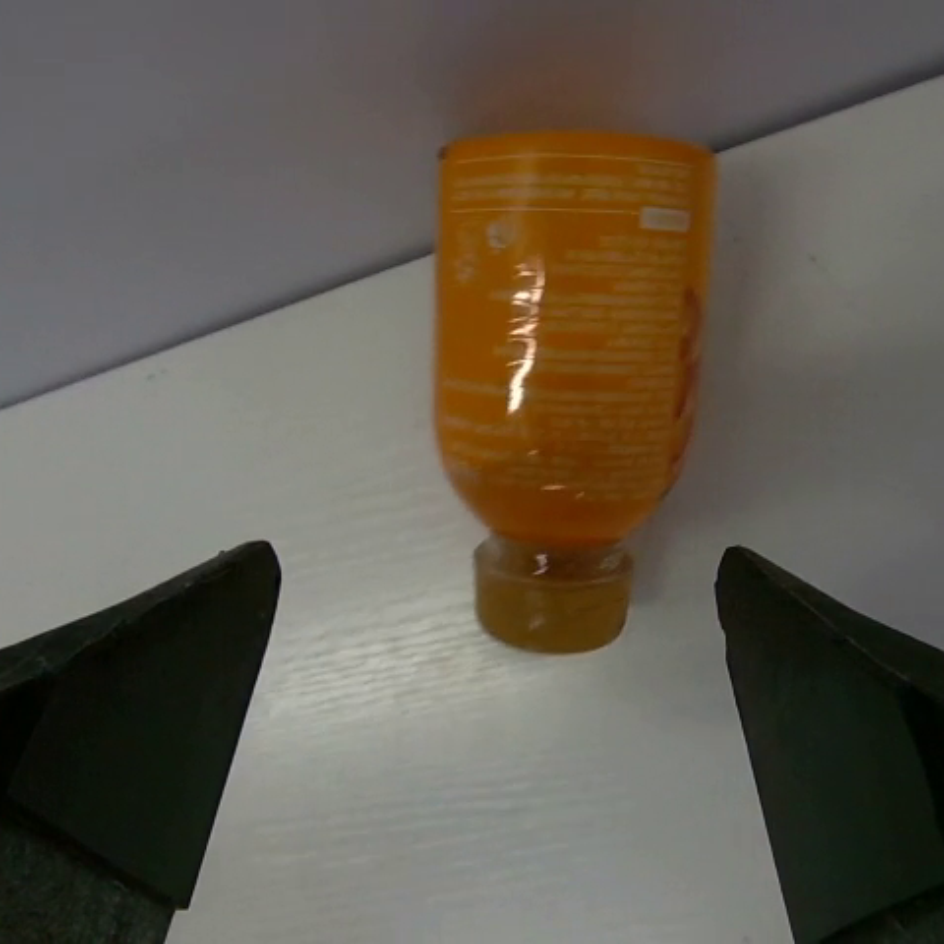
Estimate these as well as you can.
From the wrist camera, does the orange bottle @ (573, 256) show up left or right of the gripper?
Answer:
right
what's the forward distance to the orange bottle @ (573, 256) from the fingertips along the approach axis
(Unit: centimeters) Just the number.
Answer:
4.8
